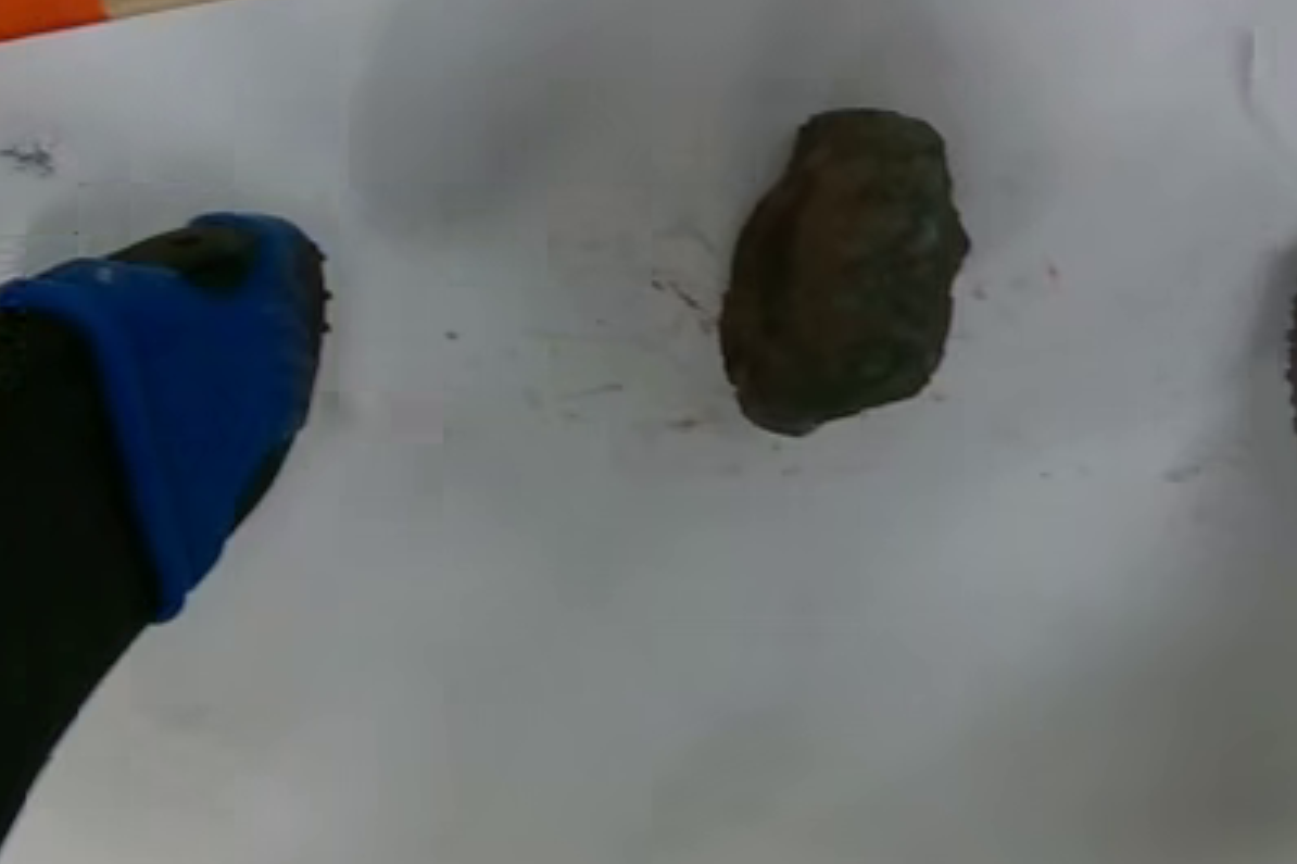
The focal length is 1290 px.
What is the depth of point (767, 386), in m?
0.114
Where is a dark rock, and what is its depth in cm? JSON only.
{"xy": [852, 252], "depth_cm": 10.6}
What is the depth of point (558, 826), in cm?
16.6
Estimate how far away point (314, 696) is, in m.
0.158
